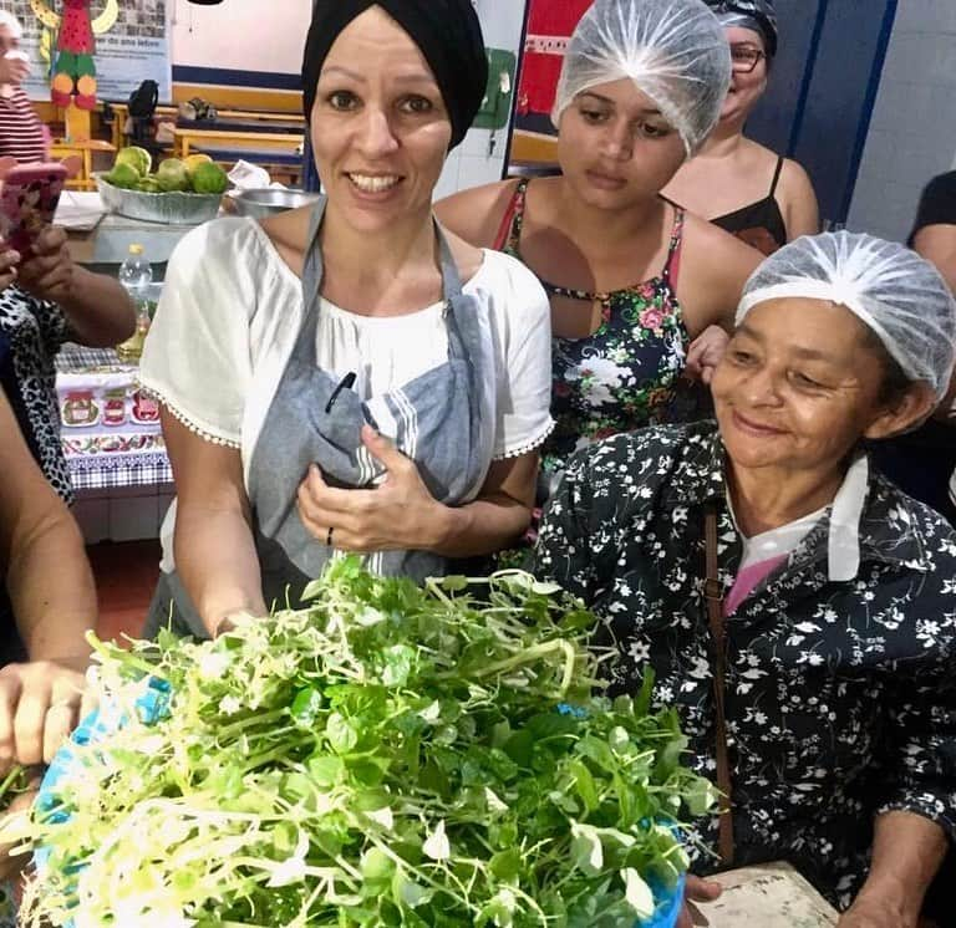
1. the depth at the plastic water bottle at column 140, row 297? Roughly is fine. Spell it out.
Three hundred forty-eight centimetres
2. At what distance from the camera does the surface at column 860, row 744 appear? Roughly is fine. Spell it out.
Two hundred thirty-eight centimetres
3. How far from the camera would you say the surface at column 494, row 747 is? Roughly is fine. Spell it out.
One hundred eighty-five centimetres
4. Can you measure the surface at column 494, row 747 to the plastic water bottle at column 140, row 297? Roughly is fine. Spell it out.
One hundred ninety-seven centimetres
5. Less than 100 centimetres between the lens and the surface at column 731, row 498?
No
